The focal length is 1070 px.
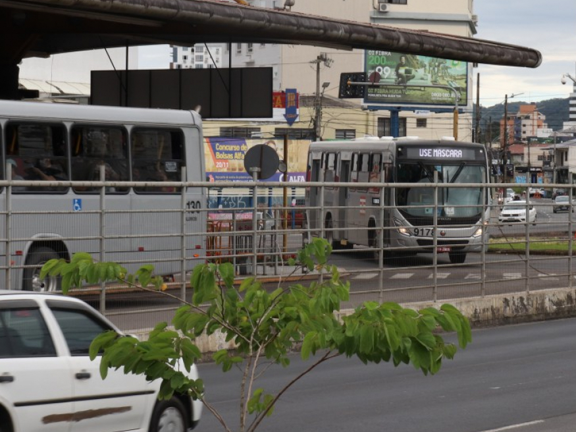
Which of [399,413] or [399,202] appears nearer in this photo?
[399,413]

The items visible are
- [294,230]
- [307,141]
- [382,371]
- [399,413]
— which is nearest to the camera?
[399,413]

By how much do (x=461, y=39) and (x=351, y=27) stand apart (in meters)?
3.01

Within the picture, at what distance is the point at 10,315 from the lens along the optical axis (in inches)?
301

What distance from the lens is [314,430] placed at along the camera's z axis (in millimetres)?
9831

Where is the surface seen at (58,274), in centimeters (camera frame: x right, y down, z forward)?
(-125, 32, 585)

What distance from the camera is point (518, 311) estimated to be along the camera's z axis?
62.8ft

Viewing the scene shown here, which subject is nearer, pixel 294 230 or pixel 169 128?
pixel 294 230

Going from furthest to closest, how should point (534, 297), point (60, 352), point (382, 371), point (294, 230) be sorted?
point (534, 297) → point (294, 230) → point (382, 371) → point (60, 352)

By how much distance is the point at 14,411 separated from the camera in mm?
7250

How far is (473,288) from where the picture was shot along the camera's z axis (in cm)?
1906

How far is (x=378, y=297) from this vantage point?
17202 millimetres

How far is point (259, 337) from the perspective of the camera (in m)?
5.55

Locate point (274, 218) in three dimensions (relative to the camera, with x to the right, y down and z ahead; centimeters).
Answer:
(-21, 5, 1638)

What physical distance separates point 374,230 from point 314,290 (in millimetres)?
11758

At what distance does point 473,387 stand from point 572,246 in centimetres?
874

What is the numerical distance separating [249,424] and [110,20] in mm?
13829

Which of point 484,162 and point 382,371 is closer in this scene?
point 382,371

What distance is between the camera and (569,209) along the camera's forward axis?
20.5m

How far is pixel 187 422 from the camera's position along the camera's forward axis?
28.8 ft

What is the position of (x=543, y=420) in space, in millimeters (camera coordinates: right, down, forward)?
(2442, 1954, 10236)

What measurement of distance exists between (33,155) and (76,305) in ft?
33.2

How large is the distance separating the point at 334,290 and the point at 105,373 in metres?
1.23
